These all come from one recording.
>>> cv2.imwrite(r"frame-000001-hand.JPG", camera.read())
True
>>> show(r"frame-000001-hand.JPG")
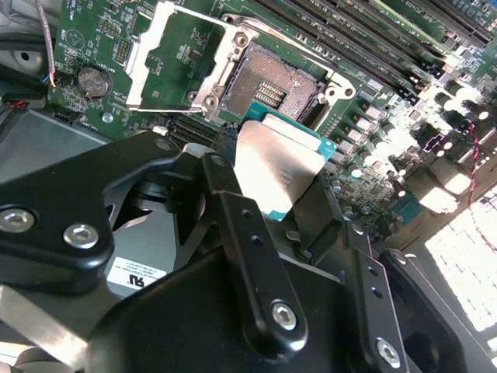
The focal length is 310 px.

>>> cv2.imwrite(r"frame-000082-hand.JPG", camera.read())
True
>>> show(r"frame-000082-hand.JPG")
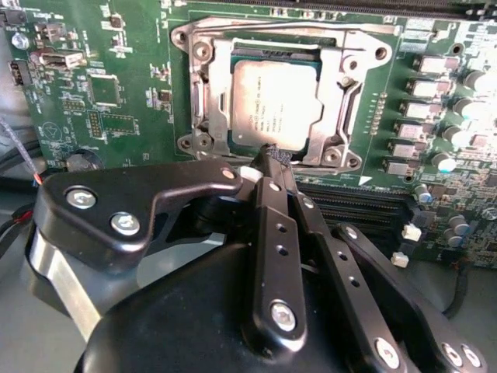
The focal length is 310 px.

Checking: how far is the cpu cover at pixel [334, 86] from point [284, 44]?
About 1.2 inches.
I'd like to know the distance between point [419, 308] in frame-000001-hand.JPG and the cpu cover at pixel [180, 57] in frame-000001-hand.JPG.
About 7.6 inches.
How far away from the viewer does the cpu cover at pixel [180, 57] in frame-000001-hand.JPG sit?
About 8.1 inches.
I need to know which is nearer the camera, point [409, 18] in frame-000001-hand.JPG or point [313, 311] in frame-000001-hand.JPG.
Point [313, 311] in frame-000001-hand.JPG.
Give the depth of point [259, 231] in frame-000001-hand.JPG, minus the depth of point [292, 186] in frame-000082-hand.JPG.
-1.9 inches.
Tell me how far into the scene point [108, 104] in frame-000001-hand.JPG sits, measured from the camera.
About 8.9 inches.
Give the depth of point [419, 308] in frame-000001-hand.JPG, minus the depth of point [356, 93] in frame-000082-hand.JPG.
-1.7 inches.
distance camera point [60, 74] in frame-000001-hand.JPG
About 8.4 inches.
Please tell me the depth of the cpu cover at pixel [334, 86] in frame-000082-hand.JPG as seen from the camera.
About 5.6 inches.
